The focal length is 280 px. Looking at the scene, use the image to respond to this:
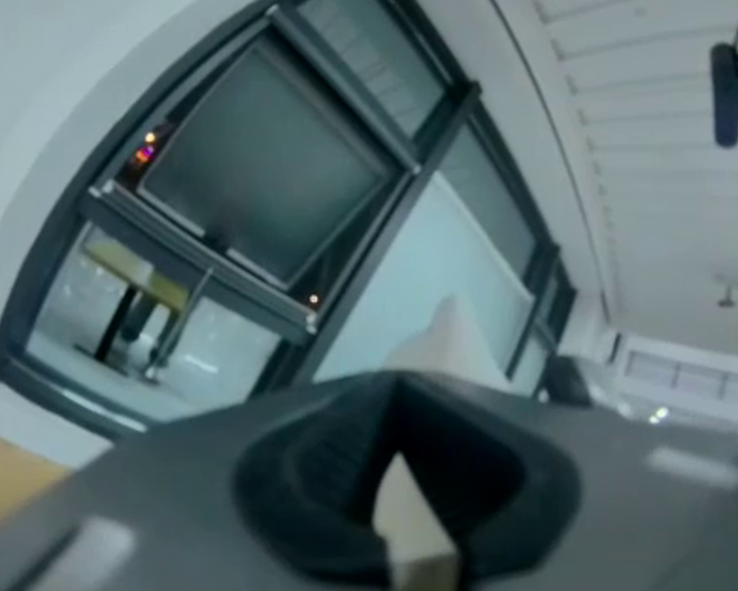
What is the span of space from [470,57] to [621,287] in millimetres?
3101

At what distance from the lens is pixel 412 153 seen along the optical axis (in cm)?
111.5

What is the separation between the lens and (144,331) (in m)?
1.39

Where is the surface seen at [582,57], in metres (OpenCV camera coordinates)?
(1.145, -1.233, 0.929)

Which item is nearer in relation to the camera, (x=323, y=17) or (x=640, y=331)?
(x=323, y=17)

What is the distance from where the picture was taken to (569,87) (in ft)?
3.73

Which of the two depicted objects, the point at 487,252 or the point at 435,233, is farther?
the point at 487,252

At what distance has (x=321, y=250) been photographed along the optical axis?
1.30 m

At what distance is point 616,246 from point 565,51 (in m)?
1.94

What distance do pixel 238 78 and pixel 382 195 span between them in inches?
29.88

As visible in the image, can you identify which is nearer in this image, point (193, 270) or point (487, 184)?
point (193, 270)

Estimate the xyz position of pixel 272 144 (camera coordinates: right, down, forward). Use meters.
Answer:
(-0.401, -0.585, 1.013)

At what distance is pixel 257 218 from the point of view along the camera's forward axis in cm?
114.1

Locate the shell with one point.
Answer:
(408, 512)

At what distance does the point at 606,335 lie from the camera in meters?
3.26

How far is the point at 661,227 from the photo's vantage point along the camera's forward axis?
156.5 cm

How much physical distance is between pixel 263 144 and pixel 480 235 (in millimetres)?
1374

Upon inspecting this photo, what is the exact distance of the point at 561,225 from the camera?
6.404 feet
